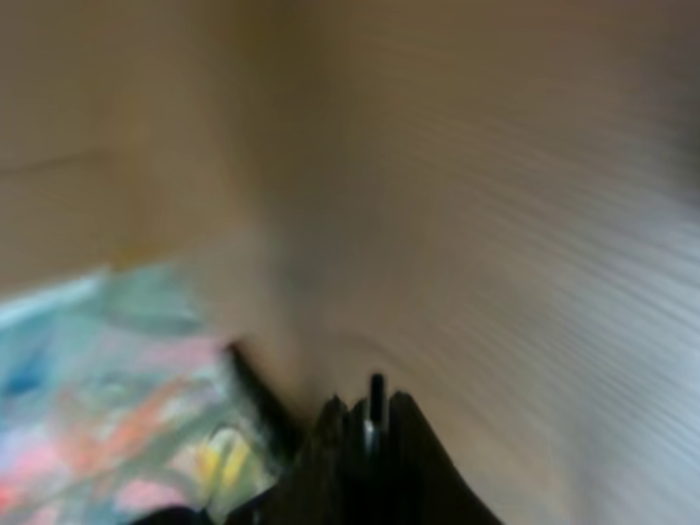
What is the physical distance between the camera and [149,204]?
2.318 feet

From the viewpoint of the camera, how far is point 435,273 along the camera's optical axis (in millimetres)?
181

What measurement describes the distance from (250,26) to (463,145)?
0.152 meters

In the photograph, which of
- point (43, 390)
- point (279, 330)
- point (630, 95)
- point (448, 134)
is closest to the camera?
point (630, 95)

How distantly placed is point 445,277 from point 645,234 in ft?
0.252

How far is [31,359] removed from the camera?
2.622 feet

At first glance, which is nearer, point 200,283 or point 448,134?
point 448,134

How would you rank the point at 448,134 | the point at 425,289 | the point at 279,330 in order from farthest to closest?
the point at 279,330, the point at 425,289, the point at 448,134

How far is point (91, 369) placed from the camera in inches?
34.22

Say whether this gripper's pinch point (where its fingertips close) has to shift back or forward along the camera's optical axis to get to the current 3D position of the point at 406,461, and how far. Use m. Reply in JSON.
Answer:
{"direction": "back", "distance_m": 0.024}

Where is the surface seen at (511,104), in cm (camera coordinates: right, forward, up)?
(4.4, 12.7, 4.3)

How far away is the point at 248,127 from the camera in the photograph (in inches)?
11.32

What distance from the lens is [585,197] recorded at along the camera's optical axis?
11.8cm

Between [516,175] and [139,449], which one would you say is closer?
[516,175]

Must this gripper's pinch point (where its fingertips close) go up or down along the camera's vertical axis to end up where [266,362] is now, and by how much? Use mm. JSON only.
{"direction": "down", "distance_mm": 59}

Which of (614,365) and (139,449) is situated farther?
(139,449)

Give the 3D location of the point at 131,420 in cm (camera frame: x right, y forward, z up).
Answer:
(-44.5, 96.7, -32.3)

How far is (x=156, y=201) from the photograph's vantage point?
63.8 centimetres

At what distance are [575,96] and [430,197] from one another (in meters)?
0.064

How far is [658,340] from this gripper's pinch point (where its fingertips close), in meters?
0.079

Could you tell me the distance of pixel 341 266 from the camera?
0.245 m

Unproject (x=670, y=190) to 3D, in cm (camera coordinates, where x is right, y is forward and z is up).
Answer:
(6.9, 10.1, 1.6)

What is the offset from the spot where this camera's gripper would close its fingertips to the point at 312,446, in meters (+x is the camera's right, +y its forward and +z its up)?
(-0.007, -0.022, 0.006)

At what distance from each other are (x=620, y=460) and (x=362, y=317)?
134 millimetres

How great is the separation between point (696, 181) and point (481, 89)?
6.1 cm

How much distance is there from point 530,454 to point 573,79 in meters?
0.128

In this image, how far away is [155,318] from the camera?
2.958ft
